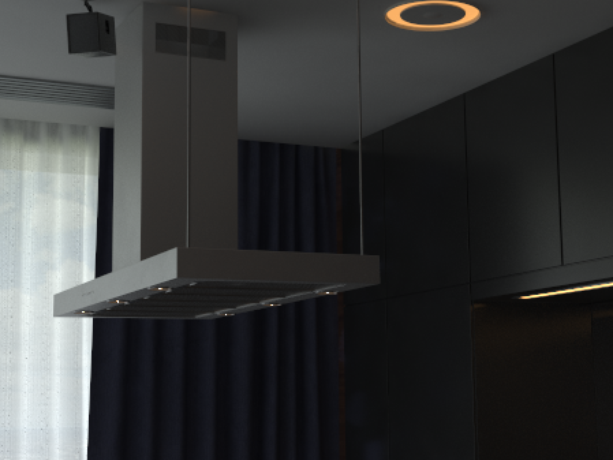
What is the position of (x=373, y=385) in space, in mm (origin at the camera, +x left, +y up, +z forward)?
(-246, -567, 4395)

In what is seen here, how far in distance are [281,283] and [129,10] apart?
0.96 metres

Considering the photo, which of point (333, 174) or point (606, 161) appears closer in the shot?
point (606, 161)

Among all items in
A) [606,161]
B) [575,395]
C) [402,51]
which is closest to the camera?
[606,161]

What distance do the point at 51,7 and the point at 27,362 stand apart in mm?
1618

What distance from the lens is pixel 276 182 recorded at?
4647 millimetres

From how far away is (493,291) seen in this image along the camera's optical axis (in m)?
3.69

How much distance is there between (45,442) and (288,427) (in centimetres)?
88

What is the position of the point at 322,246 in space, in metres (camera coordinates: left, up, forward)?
(-0.07, -0.06, 4.74)

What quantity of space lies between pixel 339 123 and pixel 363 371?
0.92 metres

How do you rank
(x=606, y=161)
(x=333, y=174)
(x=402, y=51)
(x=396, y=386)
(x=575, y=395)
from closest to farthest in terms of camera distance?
1. (x=606, y=161)
2. (x=402, y=51)
3. (x=575, y=395)
4. (x=396, y=386)
5. (x=333, y=174)

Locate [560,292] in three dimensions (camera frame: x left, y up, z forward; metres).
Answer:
(-0.76, -0.19, 3.58)

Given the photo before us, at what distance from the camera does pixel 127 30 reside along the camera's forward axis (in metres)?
3.15

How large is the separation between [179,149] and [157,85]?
0.17 metres

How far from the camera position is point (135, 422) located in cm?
436

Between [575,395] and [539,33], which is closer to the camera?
[539,33]

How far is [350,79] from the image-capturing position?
12.4ft

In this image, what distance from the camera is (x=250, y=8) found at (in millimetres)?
3096

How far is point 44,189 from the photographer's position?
4.36m

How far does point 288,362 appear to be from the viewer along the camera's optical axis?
4.60 m

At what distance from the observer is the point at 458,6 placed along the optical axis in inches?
120

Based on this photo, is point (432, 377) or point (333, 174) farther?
point (333, 174)

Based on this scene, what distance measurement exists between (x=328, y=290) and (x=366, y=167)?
6.24ft
